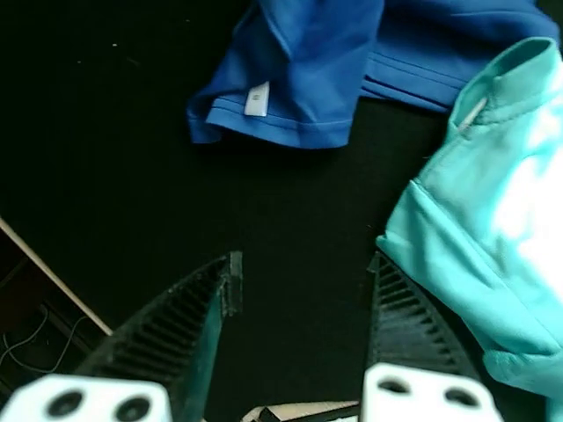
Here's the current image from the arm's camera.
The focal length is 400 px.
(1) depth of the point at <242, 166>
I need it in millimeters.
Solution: Estimated at 264 millimetres.
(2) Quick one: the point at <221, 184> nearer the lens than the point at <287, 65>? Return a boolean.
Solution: false
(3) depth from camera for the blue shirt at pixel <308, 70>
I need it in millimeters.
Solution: Its depth is about 224 millimetres.
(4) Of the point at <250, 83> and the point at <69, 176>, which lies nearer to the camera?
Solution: The point at <250, 83>, it seems.
